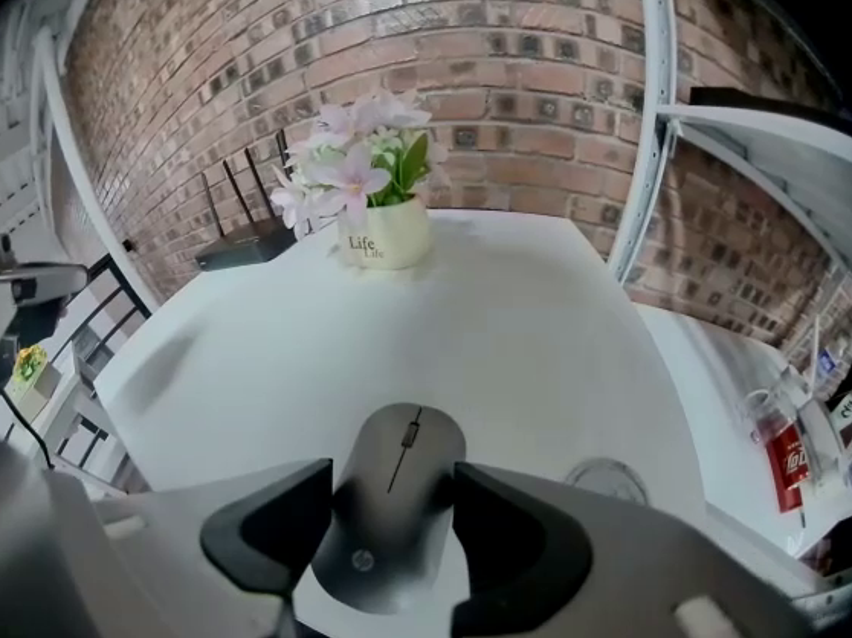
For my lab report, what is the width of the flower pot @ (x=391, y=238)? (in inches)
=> 2.9 inches
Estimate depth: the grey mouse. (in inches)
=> 2.7 inches
